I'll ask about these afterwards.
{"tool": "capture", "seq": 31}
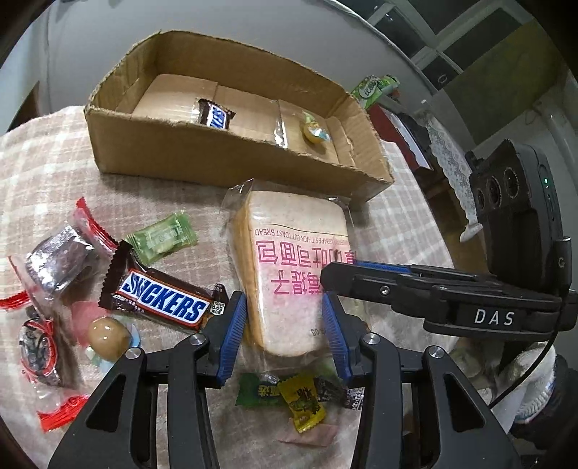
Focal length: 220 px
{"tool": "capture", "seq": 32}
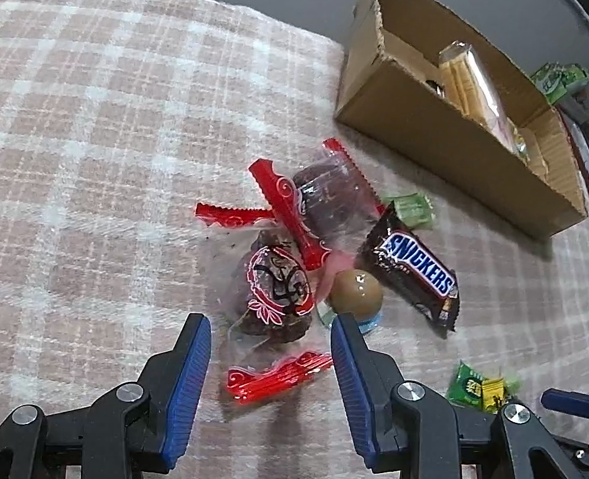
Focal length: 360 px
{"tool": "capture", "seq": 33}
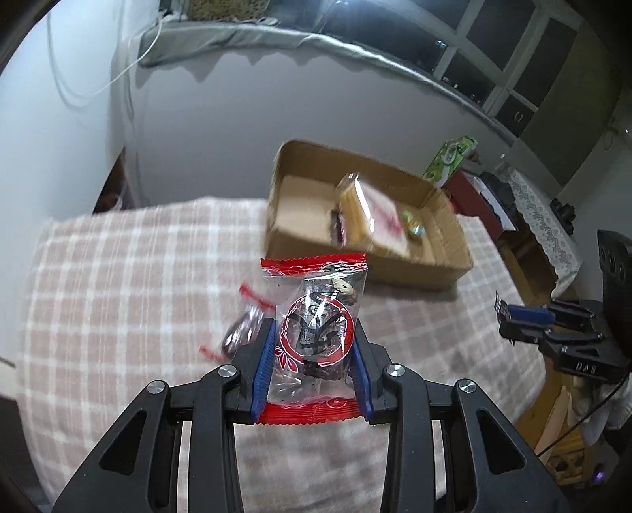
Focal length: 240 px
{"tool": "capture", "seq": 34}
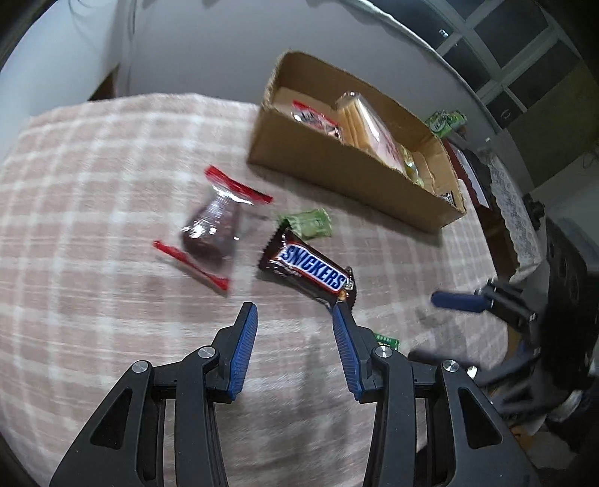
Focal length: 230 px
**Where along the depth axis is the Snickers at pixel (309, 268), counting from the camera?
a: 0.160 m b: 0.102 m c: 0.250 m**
a

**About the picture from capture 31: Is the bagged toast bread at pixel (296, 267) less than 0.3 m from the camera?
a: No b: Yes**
b

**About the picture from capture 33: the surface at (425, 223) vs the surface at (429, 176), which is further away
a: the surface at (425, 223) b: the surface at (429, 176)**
b

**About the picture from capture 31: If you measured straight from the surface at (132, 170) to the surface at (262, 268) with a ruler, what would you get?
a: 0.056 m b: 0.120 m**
b

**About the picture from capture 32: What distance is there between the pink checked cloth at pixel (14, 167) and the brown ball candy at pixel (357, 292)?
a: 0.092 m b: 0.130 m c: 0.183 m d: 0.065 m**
c

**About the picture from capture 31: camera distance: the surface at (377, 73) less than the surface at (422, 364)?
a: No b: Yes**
a

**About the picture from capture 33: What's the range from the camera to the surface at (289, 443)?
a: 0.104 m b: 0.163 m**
b

